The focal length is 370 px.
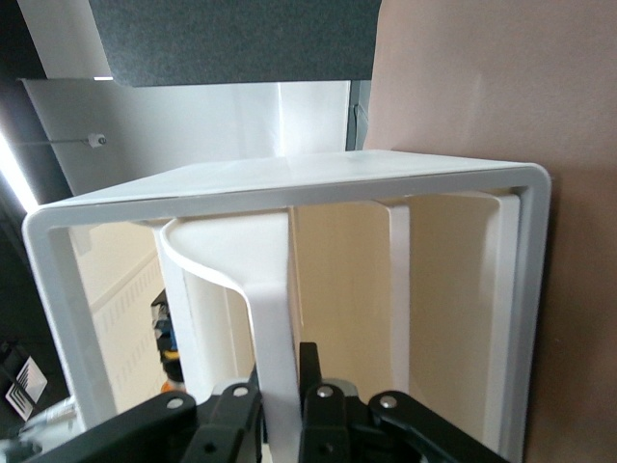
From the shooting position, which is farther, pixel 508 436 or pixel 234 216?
pixel 508 436

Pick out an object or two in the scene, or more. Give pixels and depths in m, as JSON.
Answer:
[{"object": "white lip", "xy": [276, 318], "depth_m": 0.118}]

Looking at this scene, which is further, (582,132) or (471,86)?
(471,86)

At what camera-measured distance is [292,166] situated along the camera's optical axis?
324 millimetres

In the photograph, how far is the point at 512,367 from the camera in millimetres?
246

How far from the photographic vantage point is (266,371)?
0.12 meters

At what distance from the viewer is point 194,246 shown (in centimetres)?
16.1

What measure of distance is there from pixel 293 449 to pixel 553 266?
191mm

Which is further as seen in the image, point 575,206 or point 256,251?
point 575,206

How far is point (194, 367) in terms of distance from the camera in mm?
227

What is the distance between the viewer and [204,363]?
0.739 feet

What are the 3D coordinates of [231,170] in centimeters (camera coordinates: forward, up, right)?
(33.9, 5.9, -7.2)

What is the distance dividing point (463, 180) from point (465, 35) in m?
0.18

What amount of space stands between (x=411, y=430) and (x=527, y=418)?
21.7 cm

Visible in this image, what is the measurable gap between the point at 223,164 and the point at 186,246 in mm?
287

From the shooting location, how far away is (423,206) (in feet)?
1.05

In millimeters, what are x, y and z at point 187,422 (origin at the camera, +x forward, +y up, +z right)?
(111, -56, -37)

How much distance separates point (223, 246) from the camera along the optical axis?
0.521 ft
